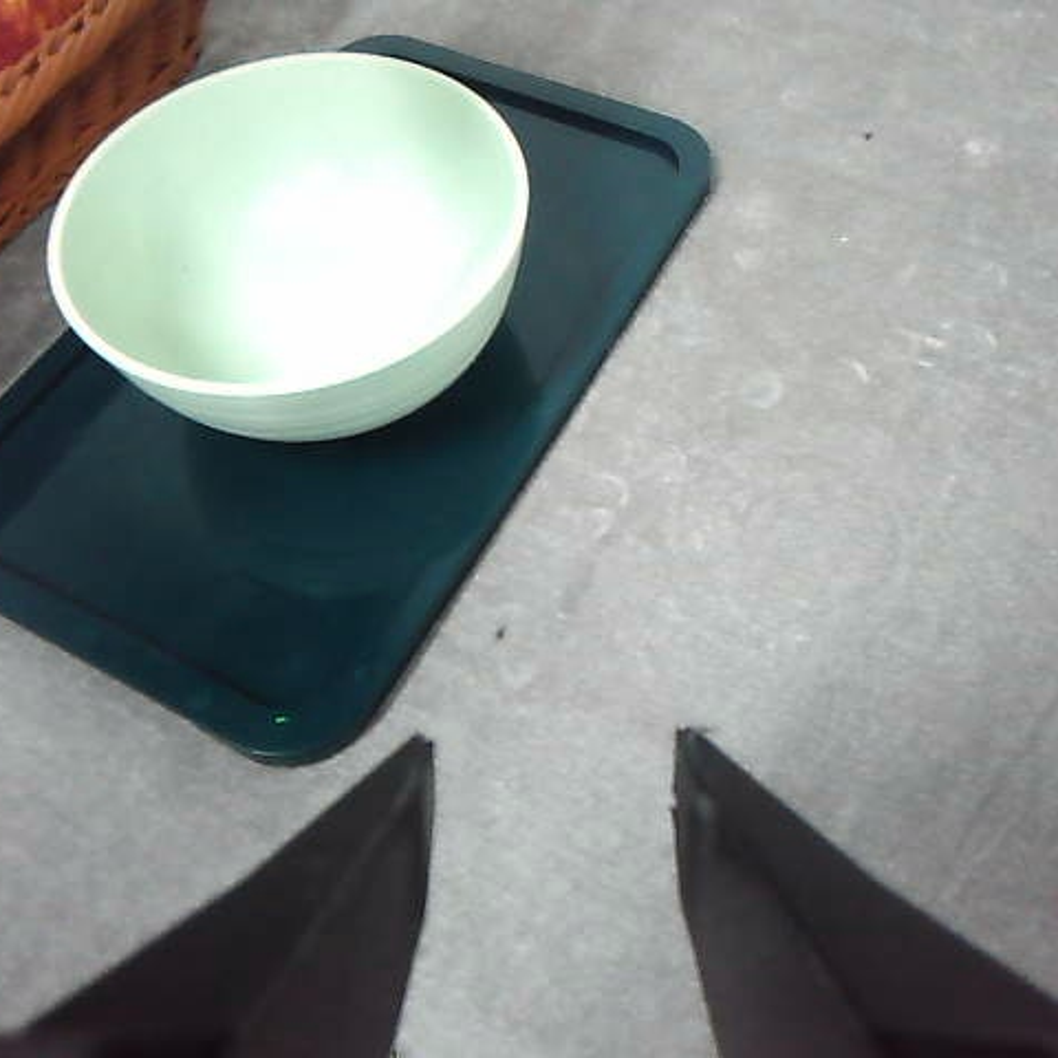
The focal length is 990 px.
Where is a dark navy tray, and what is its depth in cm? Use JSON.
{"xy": [258, 583], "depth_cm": 28.5}
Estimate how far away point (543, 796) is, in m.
0.257
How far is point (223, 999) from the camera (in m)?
0.070
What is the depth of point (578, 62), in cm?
40.0
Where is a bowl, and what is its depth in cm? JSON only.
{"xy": [283, 247], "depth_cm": 32.5}
